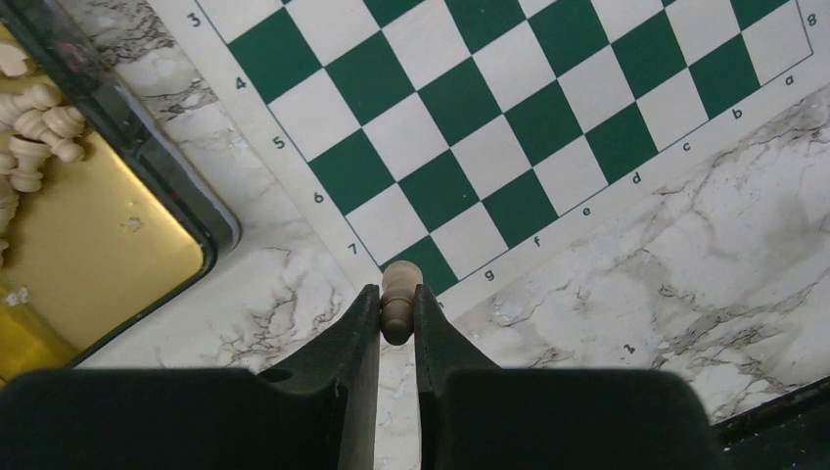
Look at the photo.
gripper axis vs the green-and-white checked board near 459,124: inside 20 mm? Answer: No.
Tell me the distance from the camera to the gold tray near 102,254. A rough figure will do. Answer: Roughly 239 mm.
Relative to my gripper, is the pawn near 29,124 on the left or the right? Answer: Left.
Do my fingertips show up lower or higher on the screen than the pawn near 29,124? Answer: Lower.
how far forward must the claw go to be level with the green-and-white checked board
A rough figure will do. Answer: Roughly 127 mm.
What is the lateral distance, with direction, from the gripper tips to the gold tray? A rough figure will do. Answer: Left 173 mm.
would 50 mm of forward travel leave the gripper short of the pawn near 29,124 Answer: Yes.
